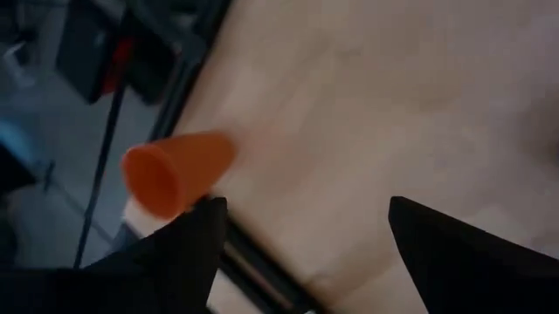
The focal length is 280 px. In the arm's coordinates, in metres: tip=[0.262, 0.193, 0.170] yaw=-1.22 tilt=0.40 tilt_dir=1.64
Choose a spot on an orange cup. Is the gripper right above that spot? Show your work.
Orange cup: at (173, 167)
Going straight down, the gripper lands at: (361, 140)
Offset right in the image ≈ -0.143 m
Offset up in the image ≈ -0.018 m
Image right, in the arm's axes = (cos(yaw), sin(yaw)) = (cos(-1.22), sin(-1.22)) = (0.344, -0.939)
Image up, in the arm's axes = (-sin(yaw), cos(yaw)) = (0.939, 0.344)
Move = offset right × image right + offset up × image up = -0.143 × (0.344, -0.939) + (-0.018) × (0.939, 0.344) = (-0.066, 0.128) m
Goal = tip + move = (0.262, 0.193) + (-0.066, 0.128) = (0.196, 0.321) m
Length of the move = √((-0.066)² + 0.128²) = 0.144 m
Lined up (within 0.02 m)? 0.144 ≥ 0.02, so no
